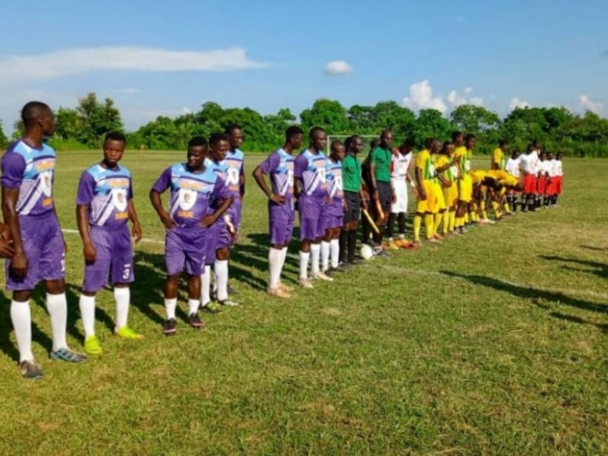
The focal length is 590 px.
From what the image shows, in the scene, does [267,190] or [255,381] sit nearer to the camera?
[255,381]

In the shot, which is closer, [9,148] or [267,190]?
[9,148]

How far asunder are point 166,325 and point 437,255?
559 centimetres

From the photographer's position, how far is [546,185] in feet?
59.5

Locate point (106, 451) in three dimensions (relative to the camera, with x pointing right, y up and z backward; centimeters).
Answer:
(-126, -144, -390)

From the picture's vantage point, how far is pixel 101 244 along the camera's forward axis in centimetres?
563

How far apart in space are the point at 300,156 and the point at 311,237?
3.74 feet

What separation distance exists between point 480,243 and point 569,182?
68.8ft

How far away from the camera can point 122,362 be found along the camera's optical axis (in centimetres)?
544

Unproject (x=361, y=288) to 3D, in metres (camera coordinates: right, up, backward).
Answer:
(0.78, -0.82, -8.00)

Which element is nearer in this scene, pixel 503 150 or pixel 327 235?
pixel 327 235

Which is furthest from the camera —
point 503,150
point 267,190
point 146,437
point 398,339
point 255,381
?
point 503,150

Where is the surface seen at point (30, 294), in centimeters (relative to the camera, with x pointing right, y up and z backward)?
(-231, -56, -518)

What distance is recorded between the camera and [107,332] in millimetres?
6300

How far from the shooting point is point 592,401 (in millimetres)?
4435

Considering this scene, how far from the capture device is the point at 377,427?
413 centimetres

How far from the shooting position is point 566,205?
19.1 metres

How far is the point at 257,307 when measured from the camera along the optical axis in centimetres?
720

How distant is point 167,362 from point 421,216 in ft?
24.7

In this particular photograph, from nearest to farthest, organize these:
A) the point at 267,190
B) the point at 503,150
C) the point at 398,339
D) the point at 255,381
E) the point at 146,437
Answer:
1. the point at 146,437
2. the point at 255,381
3. the point at 398,339
4. the point at 267,190
5. the point at 503,150

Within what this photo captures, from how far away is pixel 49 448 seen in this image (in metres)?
3.94

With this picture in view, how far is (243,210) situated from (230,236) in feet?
31.7

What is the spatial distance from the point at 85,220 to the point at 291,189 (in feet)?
9.92
